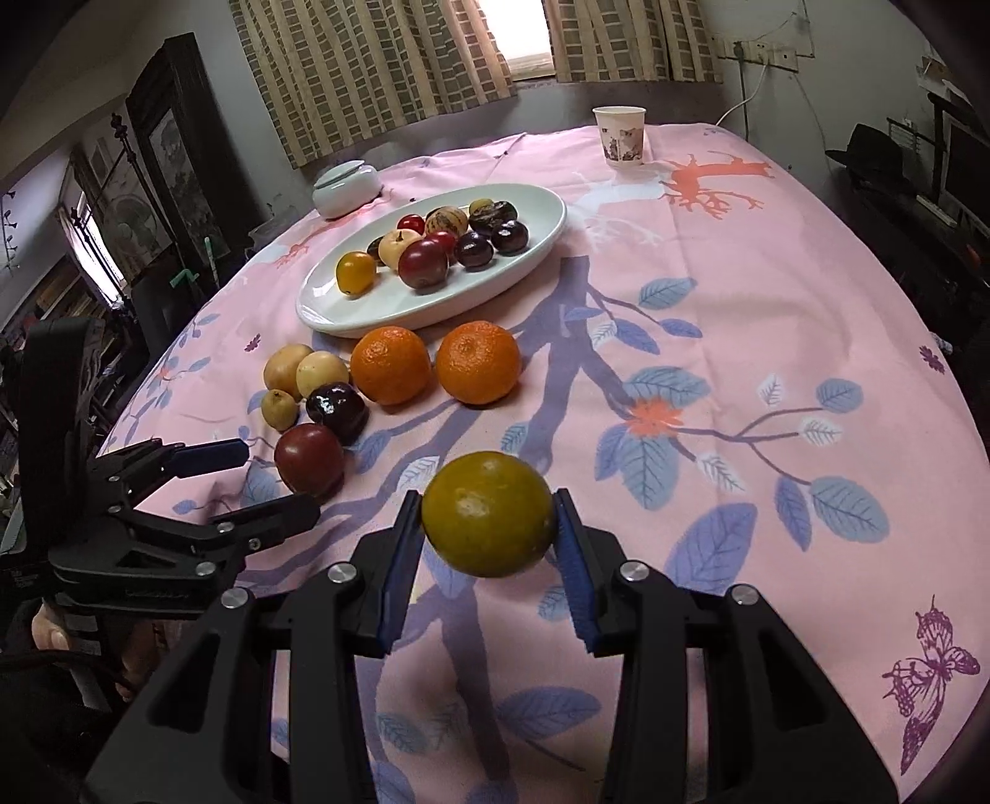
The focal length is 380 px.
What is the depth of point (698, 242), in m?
0.250
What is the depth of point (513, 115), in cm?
96.5
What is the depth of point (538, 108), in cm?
92.7
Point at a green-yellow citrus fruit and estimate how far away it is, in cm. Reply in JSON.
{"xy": [488, 523], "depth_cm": 9.7}
